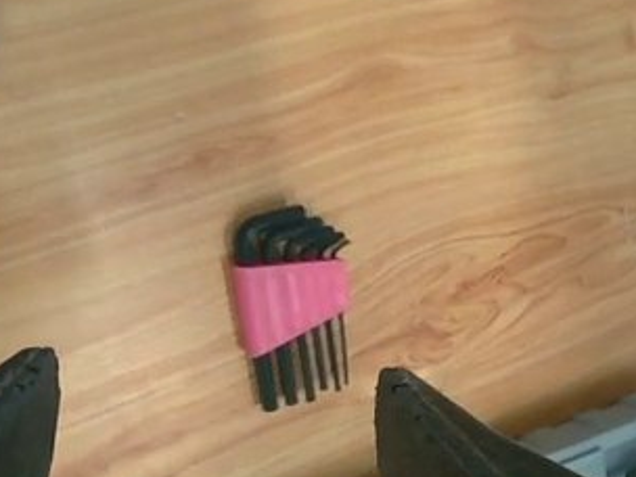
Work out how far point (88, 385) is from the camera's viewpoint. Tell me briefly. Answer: Looks like 22.3 cm.
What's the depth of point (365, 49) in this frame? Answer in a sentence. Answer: The camera is 25.6 cm from point (365, 49).
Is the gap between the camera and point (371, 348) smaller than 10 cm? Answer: nope
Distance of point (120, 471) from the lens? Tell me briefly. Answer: Close to 23.2 cm.
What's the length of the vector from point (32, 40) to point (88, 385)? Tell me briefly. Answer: Around 9.4 cm.
